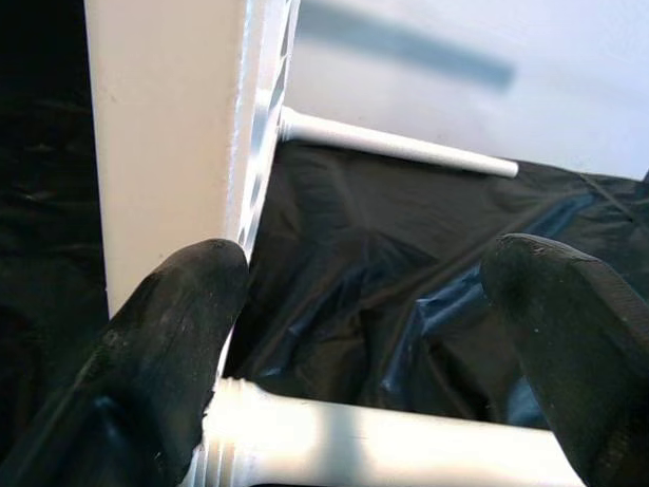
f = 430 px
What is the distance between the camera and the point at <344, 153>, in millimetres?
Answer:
636 millimetres.
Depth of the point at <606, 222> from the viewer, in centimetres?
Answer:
61.4 centimetres.
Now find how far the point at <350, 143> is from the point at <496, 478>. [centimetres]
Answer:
49.3 centimetres.
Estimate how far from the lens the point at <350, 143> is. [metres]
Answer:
0.629 metres.
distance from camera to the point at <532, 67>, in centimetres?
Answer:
77.3 centimetres.
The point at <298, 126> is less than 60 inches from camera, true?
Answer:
Yep.
